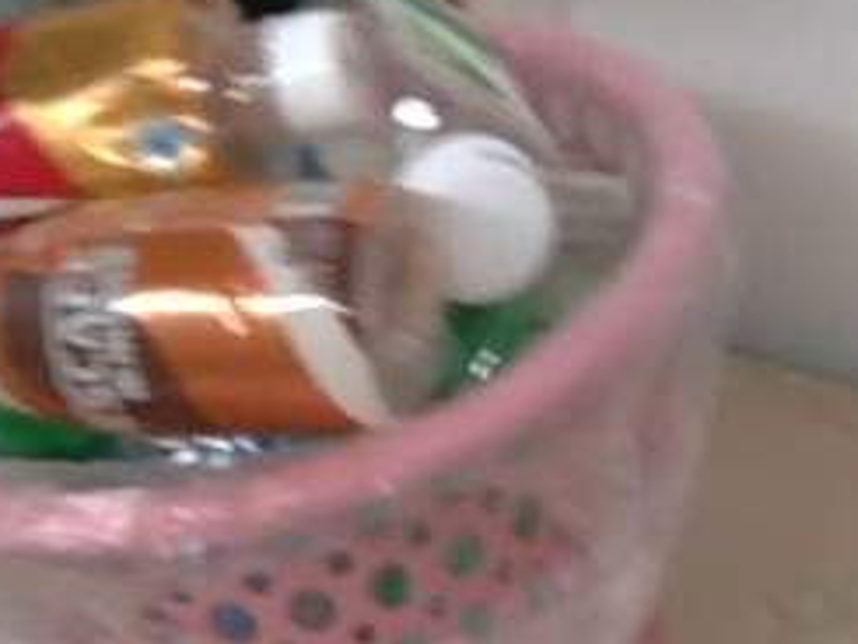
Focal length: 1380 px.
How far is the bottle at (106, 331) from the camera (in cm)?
31.6
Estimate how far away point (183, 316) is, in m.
0.30
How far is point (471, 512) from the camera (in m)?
0.32
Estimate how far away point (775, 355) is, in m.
0.75
